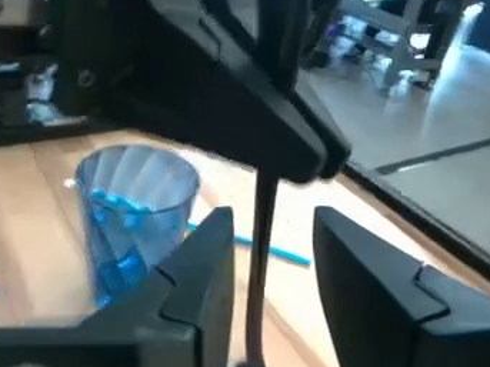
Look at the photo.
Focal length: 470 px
Query: If someone slid the cup at column 137, row 183 farther out on the gripper's same side, would it move left or right as seen by the camera? Answer in JSON.
Result: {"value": "left"}
Query: Counting the cup at column 137, row 183 and the thin blue straw at column 285, row 254, how many lie further left in the image than the thin blue straw at column 285, row 254: none or one? Answer in JSON.
Result: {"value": "one"}
